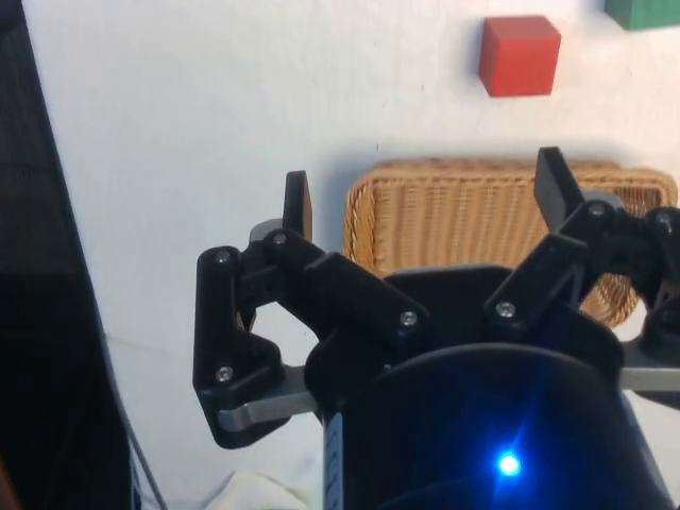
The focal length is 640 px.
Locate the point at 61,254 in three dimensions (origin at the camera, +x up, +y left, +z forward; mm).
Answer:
(30, 695, 1612)

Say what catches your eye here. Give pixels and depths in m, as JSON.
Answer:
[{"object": "basket", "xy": [466, 224], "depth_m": 0.647}]

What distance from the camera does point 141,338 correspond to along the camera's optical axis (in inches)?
29.41

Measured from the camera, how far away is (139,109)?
576 millimetres

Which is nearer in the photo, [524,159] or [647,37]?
[647,37]

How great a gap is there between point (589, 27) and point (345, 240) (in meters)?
0.271

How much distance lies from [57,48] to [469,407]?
0.543 meters

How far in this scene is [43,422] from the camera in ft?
4.320

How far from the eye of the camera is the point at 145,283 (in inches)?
27.44

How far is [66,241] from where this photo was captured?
158.6 centimetres

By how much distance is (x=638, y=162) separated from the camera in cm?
62.1

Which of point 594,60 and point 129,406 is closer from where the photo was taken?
point 594,60

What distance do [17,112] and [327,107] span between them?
1.048 m

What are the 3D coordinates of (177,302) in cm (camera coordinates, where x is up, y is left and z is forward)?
(-4.0, 18.1, 71.4)

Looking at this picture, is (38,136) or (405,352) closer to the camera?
(405,352)

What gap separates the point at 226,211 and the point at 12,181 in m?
1.053

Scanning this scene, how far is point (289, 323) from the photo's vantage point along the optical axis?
0.739 m

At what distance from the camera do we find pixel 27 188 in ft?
4.882
